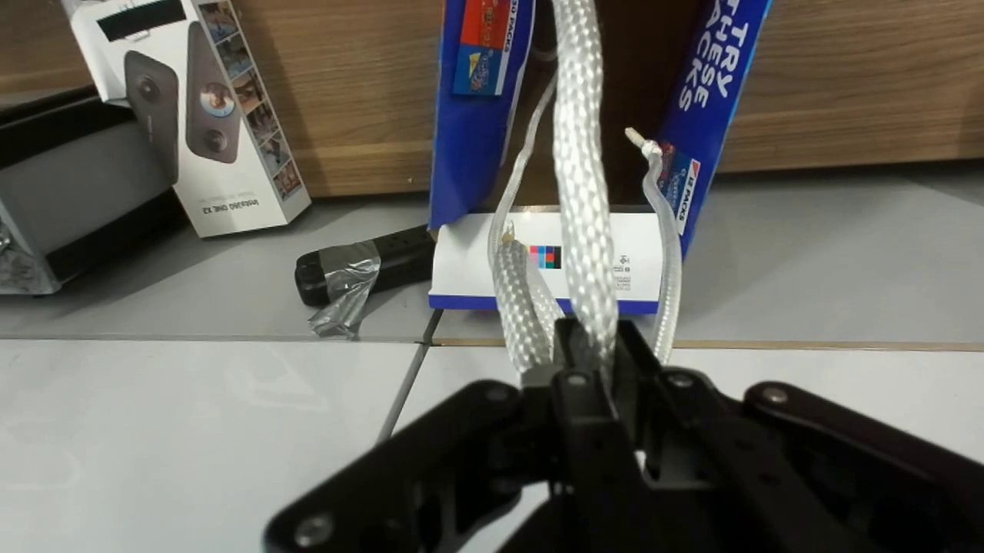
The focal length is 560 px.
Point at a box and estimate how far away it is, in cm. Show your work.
Pixel: (165, 48)
Endpoints: (140, 125), (259, 77)
Size in the image = √((259 − 140)² + (125 − 77)²) = 128 px
Actual size ≈ 12.7 cm
Distance from the camera = focal length × actual size / size in the image = 560 × 12.7 / 128 = 55.6 cm
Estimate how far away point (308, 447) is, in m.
0.334
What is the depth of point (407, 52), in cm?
53.7
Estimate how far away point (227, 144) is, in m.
0.557
